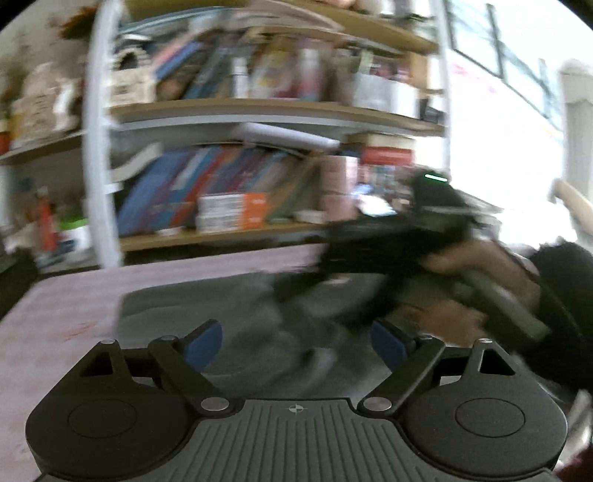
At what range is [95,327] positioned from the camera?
289 mm

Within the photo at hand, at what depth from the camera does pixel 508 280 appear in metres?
0.17

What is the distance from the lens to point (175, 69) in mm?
474

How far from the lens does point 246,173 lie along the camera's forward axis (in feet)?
2.04

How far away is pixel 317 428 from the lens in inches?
2.00

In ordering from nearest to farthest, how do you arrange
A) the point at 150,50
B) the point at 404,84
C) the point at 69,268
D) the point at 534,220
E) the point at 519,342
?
1. the point at 519,342
2. the point at 150,50
3. the point at 69,268
4. the point at 404,84
5. the point at 534,220

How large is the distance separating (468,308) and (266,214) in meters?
0.54

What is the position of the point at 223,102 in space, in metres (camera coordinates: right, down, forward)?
(-0.151, -0.313, 0.491)

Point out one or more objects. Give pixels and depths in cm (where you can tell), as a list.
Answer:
- pink cylinder (335, 185): 63.7 cm
- garment (230, 315)
- white-framed bookshelf (99, 167): 41.6 cm

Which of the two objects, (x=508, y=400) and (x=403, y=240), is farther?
(x=403, y=240)

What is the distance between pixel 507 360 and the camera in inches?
2.67

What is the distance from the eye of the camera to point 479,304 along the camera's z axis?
0.553 feet

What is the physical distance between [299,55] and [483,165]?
50.01 inches

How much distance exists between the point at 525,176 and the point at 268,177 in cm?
199.6

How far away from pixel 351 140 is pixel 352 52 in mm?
283

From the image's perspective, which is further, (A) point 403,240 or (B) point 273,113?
(B) point 273,113

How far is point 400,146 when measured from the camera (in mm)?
770

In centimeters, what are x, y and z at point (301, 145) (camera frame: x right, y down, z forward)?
(1.0, -25.1, 60.0)
